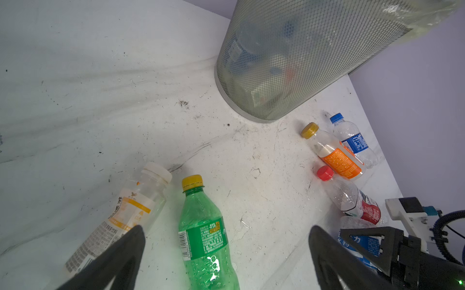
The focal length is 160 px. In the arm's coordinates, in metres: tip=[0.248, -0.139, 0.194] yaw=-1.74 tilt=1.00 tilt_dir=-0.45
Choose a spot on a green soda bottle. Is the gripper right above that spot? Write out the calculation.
Green soda bottle: pixel (202, 231)
Going straight down, the gripper lands at: (184, 235)
Error right in the picture ≈ 0.019 m
Error up in the picture ≈ 0.004 m
Picture right, in the arm's axes = (cos(yaw), sin(yaw)) = (cos(-1.74), sin(-1.74)) = (-0.168, -0.986)
Picture up, in the arm's axes = (-sin(yaw), cos(yaw)) = (0.986, -0.168)
Move = error right * picture right + error up * picture up = 0.019 * (-0.168, -0.986) + 0.004 * (0.986, -0.168) = (0.001, -0.019) m
Target = tip + move = (0.248, -0.139) + (0.001, -0.019) = (0.249, -0.158) m
Distance to move = sqrt(0.001^2 + (-0.019)^2) = 0.019 m
Lined up (within 0.02 m)? 0.019 < 0.02, so yes
